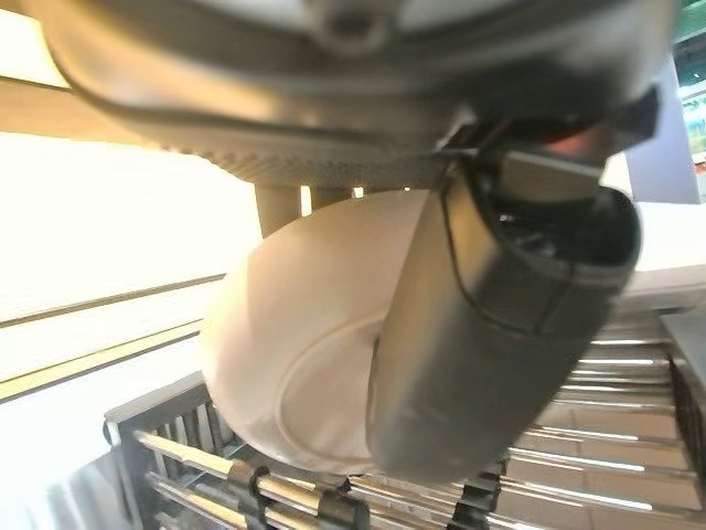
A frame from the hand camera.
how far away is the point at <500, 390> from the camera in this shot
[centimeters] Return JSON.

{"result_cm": 6.5}

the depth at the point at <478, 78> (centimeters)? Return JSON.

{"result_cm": 4.7}

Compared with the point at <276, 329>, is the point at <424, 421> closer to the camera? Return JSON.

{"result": true}

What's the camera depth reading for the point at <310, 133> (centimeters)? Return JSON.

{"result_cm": 5.8}

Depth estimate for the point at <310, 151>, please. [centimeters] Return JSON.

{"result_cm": 6.5}

